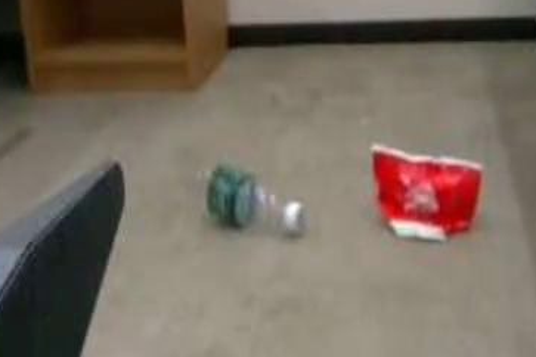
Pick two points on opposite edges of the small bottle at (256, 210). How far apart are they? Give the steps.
Real size ≈ 15.1 cm
Edge pixels: (207, 186), (302, 233)
Size in the image = √((302 − 207)² + (233 − 186)²) = 106 px
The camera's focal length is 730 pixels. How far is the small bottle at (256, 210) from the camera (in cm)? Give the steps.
Distance from the camera = focal length × real size / size in the image = 730 × 15.1 / 106 = 104.0 cm
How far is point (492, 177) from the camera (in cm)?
121.0
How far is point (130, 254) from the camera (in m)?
1.042
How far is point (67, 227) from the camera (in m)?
0.097
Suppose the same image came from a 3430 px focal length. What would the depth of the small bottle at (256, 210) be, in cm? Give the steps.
Distance from the camera = focal length × real size / size in the image = 3430 × 15.1 / 106 = 488.6 cm
